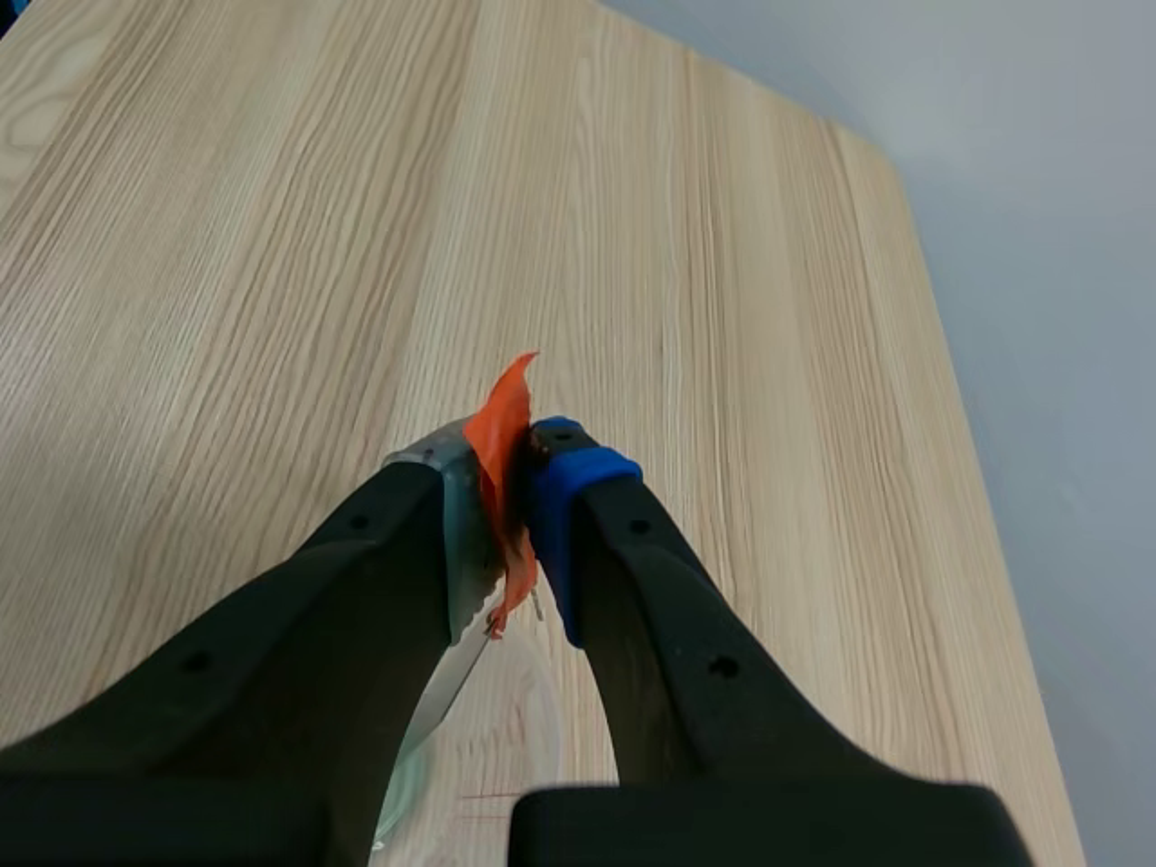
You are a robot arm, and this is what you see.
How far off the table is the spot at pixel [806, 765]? 9.3 inches
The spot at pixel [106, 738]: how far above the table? 8.5 inches
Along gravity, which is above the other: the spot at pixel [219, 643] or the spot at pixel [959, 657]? the spot at pixel [219, 643]
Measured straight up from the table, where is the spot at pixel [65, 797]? 9.0 inches
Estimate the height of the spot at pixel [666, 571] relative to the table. 8.6 inches
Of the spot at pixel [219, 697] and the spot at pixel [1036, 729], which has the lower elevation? the spot at pixel [1036, 729]
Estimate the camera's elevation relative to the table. 11.2 inches
